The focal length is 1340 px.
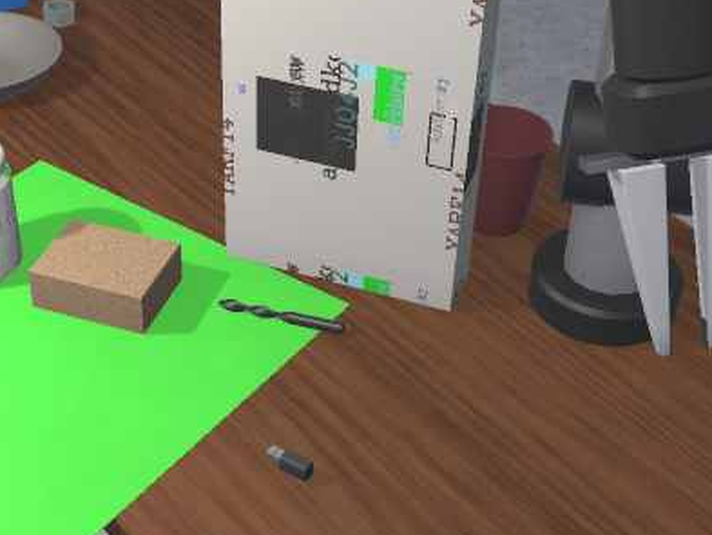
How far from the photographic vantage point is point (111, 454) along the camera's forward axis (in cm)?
93.4

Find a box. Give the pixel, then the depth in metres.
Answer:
(105, 276), 1.029 metres

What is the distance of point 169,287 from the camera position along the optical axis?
1.064 m

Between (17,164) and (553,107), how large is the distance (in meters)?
1.869

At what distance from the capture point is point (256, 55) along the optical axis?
3.251 ft

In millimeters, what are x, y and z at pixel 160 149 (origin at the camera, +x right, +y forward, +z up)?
(-180, 1239, 109)

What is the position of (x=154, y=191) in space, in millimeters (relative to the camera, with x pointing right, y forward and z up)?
(-178, 1186, 67)

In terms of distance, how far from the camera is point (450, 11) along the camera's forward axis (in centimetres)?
91.8

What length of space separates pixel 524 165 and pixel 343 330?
20.6 centimetres

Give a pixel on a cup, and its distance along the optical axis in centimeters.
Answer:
(509, 175), 110.4 centimeters

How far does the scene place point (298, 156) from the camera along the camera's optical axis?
3.387 ft

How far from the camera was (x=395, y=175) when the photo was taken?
1012 millimetres

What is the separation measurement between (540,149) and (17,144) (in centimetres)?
48.2

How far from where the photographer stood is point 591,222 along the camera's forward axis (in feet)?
3.330

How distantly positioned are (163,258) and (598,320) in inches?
13.38

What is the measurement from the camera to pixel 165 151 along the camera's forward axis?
123.7 cm
